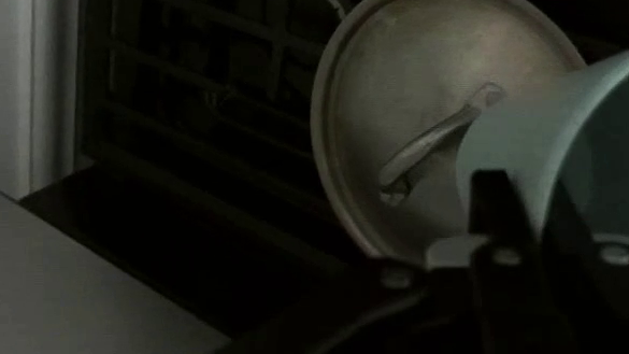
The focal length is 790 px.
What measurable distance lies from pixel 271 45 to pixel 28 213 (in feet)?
0.752

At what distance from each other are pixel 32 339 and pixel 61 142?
0.308 m

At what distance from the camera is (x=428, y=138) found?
1.360 feet

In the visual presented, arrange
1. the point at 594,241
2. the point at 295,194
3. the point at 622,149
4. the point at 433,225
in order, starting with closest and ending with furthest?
1. the point at 594,241
2. the point at 622,149
3. the point at 433,225
4. the point at 295,194

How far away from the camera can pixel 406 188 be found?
0.470 m

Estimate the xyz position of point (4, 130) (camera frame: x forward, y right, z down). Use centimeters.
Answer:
(77.8, -29.4, -4.6)

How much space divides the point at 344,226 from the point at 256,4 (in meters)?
0.171

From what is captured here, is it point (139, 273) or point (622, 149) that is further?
point (139, 273)

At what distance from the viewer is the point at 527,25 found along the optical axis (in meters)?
0.407

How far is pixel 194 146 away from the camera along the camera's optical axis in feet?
2.101

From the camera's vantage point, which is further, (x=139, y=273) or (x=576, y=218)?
(x=139, y=273)

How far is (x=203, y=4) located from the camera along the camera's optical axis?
593 millimetres

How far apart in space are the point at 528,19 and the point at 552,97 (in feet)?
0.821

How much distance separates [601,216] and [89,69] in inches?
21.19

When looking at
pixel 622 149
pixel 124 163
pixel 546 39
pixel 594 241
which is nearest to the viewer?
pixel 594 241

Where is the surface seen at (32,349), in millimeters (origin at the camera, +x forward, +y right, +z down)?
(501, -170, 104)

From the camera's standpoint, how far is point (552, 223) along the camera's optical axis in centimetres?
14.1

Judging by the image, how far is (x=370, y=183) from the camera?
1.631 ft

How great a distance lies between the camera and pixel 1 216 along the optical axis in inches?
24.18

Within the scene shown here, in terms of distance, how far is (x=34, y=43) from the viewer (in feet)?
2.440

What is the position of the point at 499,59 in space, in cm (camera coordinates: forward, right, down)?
(42.4, 10.2, -6.5)

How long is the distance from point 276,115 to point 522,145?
1.377ft
